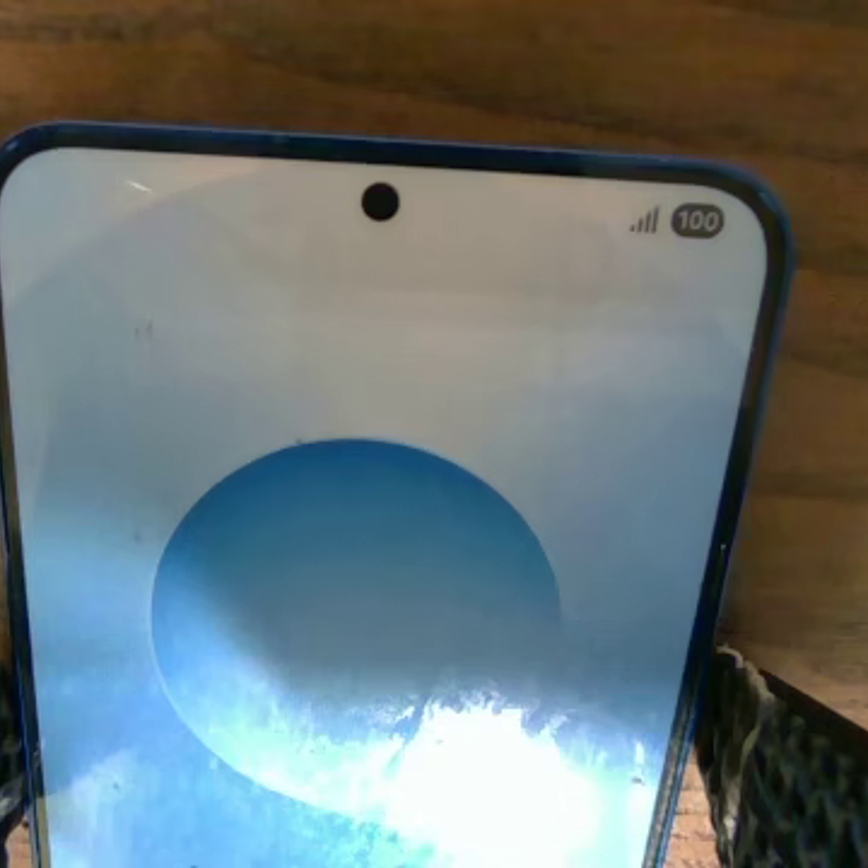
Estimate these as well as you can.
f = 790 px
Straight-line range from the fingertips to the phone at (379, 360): 2 in.
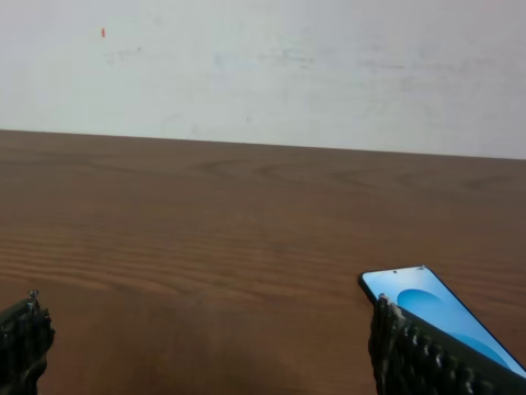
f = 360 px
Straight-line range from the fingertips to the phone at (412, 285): 12 in.
